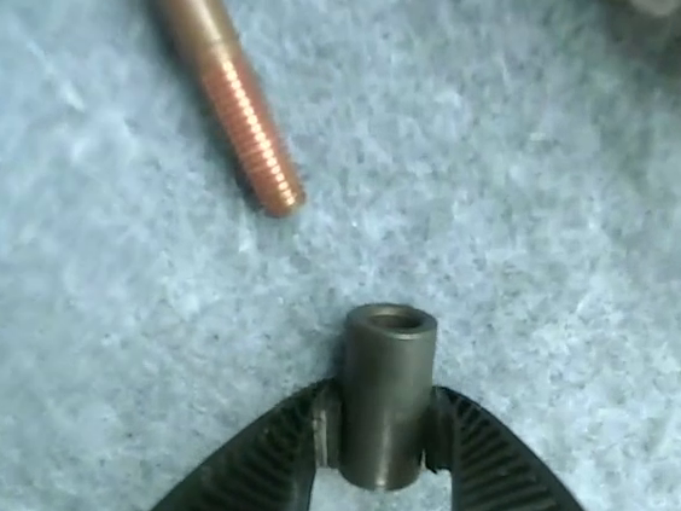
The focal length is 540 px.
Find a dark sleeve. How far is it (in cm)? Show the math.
Location: (386, 385)
Edge pixels: (373, 490), (389, 303)
Span in pixels = √((389 − 373)² + (490 − 303)²) = 188 px
Actual span ≈ 3.7 cm
Distance from the camera = focal length × actual span ÷ span in pixels = 540 × 3.7 ÷ 188 = 10.6 cm
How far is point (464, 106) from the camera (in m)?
0.10
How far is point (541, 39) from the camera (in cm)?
9.8
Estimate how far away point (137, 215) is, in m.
0.10
